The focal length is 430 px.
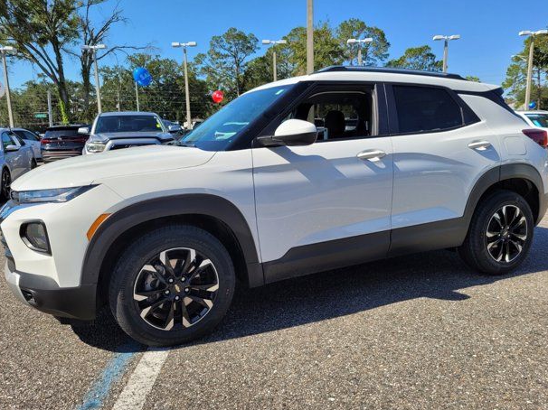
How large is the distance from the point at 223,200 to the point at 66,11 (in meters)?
31.1

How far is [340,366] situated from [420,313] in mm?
968

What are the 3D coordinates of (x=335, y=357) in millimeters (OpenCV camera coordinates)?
(371, 926, 2623)

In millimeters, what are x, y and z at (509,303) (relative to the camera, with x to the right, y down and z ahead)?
(1816, 763, 3313)

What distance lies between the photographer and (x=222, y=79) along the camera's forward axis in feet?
204

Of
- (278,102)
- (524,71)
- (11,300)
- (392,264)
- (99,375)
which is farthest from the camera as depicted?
(524,71)

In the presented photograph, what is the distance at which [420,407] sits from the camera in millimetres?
2143

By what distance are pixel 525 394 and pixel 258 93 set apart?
2.75m

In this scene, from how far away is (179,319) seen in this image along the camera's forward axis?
2.79 metres

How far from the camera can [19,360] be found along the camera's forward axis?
2.67m

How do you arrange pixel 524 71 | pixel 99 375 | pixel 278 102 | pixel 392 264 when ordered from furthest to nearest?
1. pixel 524 71
2. pixel 392 264
3. pixel 278 102
4. pixel 99 375

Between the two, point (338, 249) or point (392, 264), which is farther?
point (392, 264)

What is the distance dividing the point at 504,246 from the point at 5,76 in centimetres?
3499

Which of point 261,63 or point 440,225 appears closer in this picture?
point 440,225

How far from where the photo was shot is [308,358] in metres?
2.62

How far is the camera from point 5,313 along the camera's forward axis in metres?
3.39

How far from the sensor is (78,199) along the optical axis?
2.47 meters

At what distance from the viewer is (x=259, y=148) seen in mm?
2884

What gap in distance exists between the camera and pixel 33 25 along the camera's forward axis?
92.0 feet

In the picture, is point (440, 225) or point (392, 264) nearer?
point (440, 225)

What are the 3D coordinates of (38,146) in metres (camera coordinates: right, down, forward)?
(-8.00, -1.98, 14.65)

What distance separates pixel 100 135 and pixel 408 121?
762 cm

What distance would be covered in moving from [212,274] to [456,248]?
237 centimetres
